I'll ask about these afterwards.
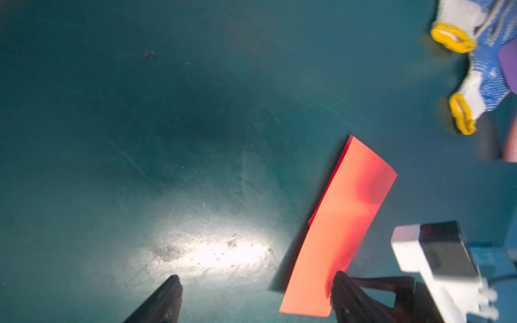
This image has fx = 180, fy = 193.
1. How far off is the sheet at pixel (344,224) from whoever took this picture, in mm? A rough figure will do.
231
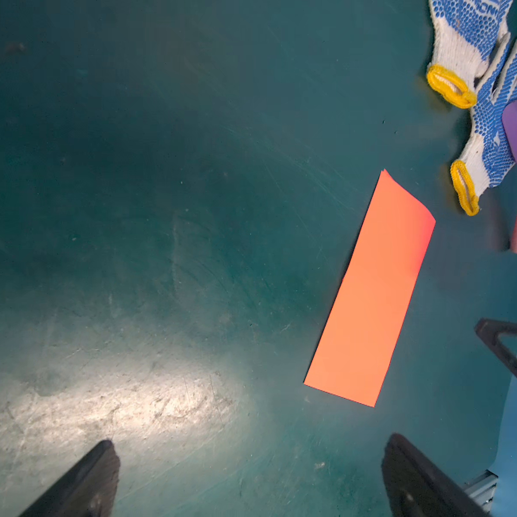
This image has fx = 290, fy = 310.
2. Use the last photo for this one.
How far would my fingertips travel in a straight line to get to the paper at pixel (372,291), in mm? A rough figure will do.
233
